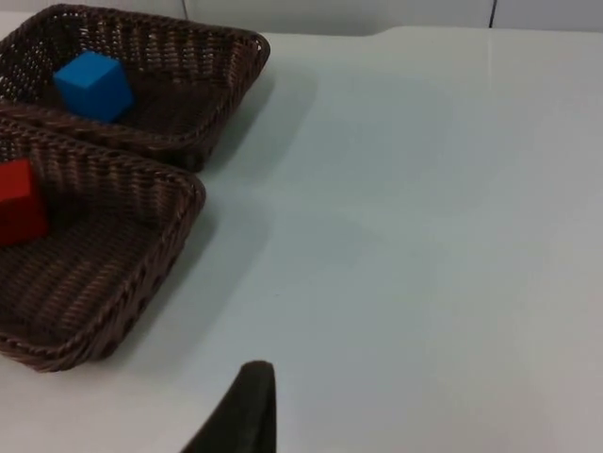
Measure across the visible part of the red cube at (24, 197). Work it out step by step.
True span ~ 7.2 cm
Endpoints: (24, 159), (24, 241)
Span in the image = 241 - 159 = 82 px
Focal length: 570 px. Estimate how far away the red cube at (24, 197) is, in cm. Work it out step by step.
Depth = focal length * true span / span in the image = 570 * 7.2 / 82 = 50.0 cm
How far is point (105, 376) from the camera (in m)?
0.44
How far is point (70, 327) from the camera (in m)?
0.45
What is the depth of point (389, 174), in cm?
56.0
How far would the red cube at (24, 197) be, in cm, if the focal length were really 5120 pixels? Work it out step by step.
Depth = focal length * true span / span in the image = 5120 * 7.2 / 82 = 449.6 cm
